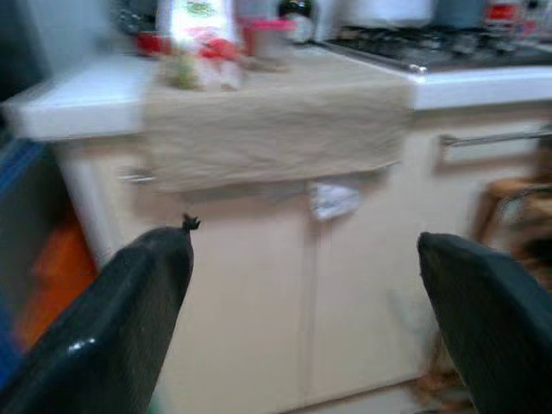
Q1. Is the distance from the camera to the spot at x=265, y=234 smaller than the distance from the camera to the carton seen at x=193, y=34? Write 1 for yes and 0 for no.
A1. 0

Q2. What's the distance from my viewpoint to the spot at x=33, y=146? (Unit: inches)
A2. 17 inches

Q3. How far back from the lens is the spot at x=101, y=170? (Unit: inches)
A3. 16 inches

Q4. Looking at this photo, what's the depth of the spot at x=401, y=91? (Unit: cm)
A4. 44 centimetres

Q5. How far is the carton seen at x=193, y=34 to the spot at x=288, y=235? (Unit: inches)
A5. 12 inches

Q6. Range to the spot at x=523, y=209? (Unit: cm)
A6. 54 centimetres

